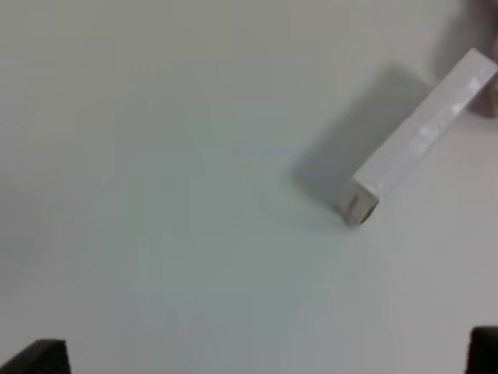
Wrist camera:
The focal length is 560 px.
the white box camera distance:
44 centimeters
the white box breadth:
3 centimeters
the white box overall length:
17 centimeters
